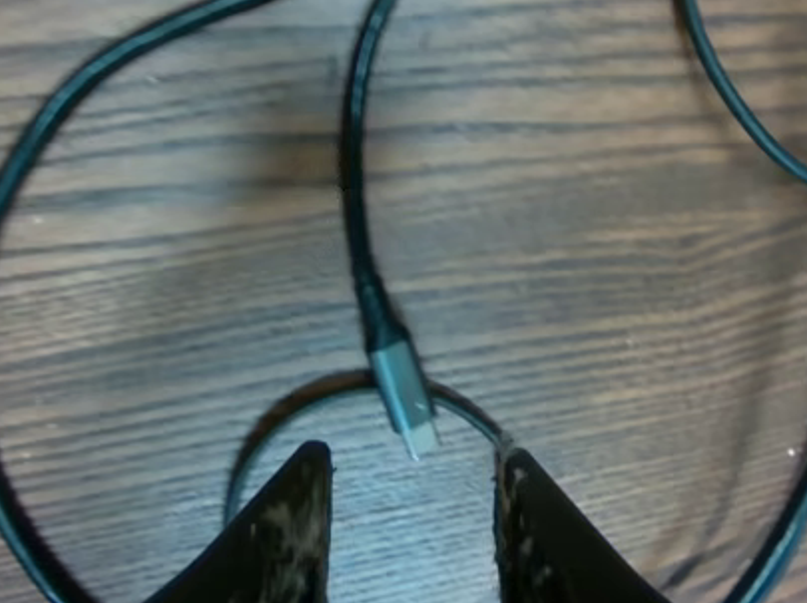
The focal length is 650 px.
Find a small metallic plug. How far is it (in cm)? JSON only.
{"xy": [393, 359], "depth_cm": 14.7}
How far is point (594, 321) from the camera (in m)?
0.163
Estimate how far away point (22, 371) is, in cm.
14.1
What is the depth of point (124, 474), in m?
0.150
